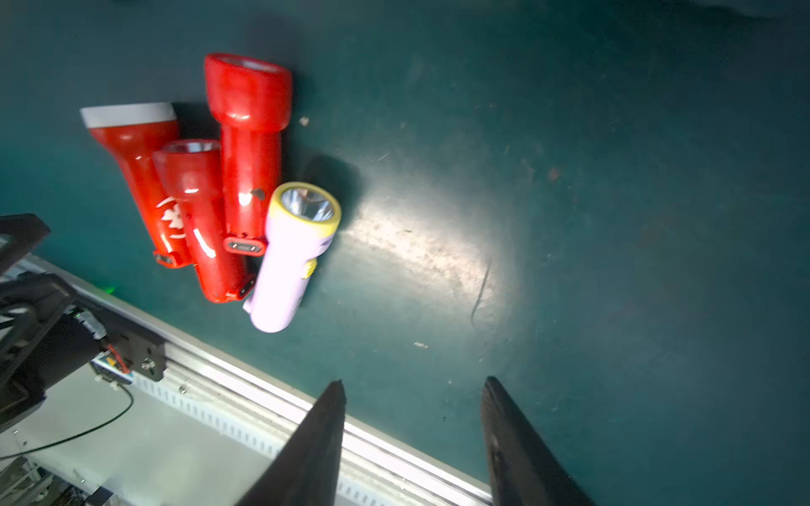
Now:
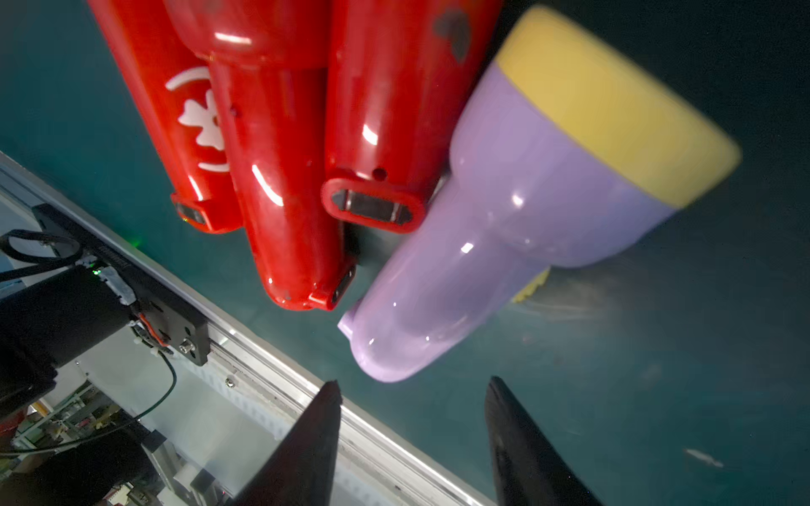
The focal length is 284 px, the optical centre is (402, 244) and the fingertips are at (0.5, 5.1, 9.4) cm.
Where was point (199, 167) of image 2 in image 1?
[170, 237]
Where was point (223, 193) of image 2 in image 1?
[181, 248]
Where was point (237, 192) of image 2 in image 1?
[189, 246]
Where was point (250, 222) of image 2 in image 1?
[196, 259]
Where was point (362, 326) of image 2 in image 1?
[255, 305]
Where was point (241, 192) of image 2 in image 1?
[191, 246]
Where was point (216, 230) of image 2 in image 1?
[178, 265]
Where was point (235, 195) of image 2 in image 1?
[188, 248]
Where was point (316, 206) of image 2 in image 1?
[226, 248]
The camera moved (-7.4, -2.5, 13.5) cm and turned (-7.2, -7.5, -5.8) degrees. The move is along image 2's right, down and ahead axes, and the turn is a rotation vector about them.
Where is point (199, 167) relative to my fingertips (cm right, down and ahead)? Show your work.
Match in image 1: (170, 237)
Lens distortion: small
With the camera's turn undone = (170, 237) rotated by (7.2, 7.5, 5.8) degrees = (227, 183)
Parallax in x = 227 − 199 = 28 px
Pixels from centre = 227 − 402 = -175 px
Depth = (focal length × move right − pixels from centre × move ahead) ÷ parallax = (284 × (-7.4) − (-175) × 13.5) ÷ 28 = (-2101.6 − (-2362.5)) ÷ 28 = 260.9 ÷ 28 = 9.3 cm
Right of the camera ≈ -6.7 cm
Down from the camera ≈ -2.3 cm
From the fingertips = (right, down, depth) − fingertips = (-6.7, -2.3, 9.3) − (0.5, 5.1, 9.4) = (-7.2, -7.4, -0.1) cm
Would closing now pinch that exact spot? no
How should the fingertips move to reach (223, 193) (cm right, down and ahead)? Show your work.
Match in image 1: (181, 248)
Lens distortion: small, but non-square pixels can throw off triangulation
Depth by eye ≈ 10.4 cm
Right of the camera ≈ -6.6 cm
Down from the camera ≈ -1.7 cm
From the fingertips = (right, down, depth) − fingertips = (-6.6, -1.7, 10.4) − (0.5, 5.1, 9.4) = (-7.1, -6.8, 1.0) cm
Would closing now pinch that exact spot? no
